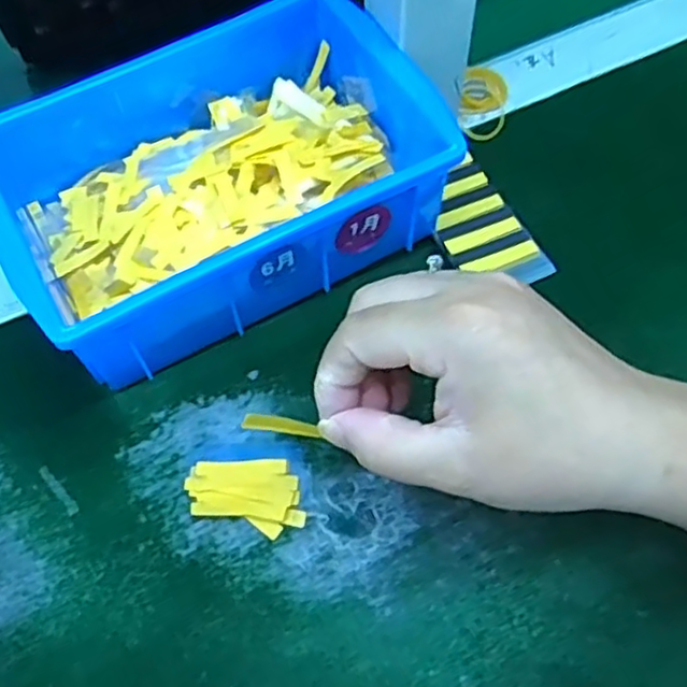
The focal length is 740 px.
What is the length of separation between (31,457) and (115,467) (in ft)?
0.13

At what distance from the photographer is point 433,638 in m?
0.28

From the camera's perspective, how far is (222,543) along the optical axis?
0.31 m

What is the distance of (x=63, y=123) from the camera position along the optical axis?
1.262 feet

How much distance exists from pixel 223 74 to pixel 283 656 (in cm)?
29.1

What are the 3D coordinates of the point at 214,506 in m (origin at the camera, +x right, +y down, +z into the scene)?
(-0.055, 0.069, 0.310)

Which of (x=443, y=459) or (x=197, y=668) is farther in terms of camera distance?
(x=197, y=668)

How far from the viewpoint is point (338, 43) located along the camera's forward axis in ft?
1.29

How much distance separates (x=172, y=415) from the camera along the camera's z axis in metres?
0.34

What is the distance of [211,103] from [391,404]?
0.21 m

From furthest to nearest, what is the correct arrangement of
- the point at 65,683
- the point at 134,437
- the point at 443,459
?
the point at 134,437 → the point at 65,683 → the point at 443,459

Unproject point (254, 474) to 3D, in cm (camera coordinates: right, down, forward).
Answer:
(-3.9, 5.7, 31.7)

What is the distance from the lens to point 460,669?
0.912 ft

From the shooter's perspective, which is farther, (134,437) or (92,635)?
(134,437)

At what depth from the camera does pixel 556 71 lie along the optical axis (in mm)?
448

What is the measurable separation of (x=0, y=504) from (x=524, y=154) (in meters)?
0.32

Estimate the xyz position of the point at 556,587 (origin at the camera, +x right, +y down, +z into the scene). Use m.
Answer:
(0.085, 0.098, 0.293)

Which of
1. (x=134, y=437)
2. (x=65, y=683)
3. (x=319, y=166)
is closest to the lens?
(x=65, y=683)

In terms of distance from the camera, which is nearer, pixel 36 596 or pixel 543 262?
pixel 36 596

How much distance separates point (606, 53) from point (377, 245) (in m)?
0.21

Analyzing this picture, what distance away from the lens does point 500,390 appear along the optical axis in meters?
0.22

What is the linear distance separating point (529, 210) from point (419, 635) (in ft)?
0.73

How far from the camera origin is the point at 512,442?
22.1cm
